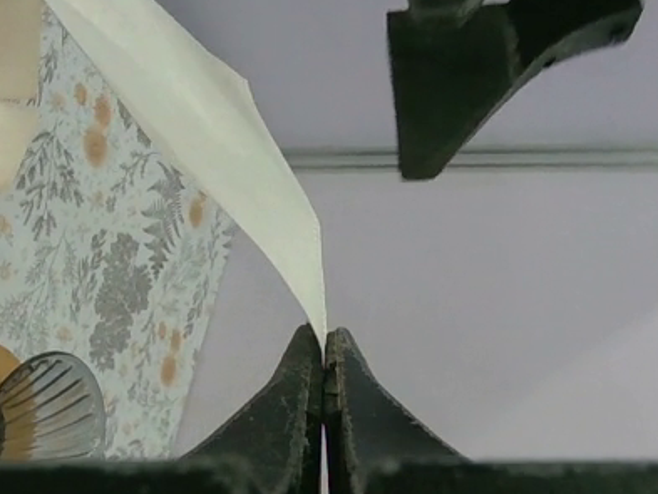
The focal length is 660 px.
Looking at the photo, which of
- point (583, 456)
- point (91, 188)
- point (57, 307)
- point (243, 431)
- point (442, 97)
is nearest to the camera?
point (243, 431)

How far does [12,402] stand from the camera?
0.39 meters

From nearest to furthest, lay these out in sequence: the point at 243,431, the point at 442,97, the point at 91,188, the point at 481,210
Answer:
the point at 243,431, the point at 442,97, the point at 91,188, the point at 481,210

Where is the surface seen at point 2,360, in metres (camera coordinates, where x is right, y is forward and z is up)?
(-0.202, 0.403, -0.071)

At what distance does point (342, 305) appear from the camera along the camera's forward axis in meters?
0.92

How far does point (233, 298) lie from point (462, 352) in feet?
1.11

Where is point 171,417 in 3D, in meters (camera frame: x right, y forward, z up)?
(-0.202, 0.837, -0.220)

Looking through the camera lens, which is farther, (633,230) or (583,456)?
(633,230)

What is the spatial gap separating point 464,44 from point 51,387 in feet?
1.00

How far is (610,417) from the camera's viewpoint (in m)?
0.76

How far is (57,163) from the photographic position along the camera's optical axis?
618mm

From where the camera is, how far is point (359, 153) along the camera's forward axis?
1.03m

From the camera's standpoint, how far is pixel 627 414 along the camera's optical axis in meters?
0.76

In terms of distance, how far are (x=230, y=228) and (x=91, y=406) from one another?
0.62m

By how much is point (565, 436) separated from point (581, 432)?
0.02m

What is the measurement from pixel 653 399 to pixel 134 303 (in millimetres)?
618

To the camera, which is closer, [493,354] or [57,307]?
[57,307]

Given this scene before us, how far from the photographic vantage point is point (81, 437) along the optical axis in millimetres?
407

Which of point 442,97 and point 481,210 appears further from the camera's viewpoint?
point 481,210

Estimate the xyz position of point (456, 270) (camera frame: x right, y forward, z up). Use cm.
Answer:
(17.7, 91.2, -3.3)

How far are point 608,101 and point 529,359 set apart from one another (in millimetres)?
359

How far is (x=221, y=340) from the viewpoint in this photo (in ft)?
3.04

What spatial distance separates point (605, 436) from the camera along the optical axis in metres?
0.75
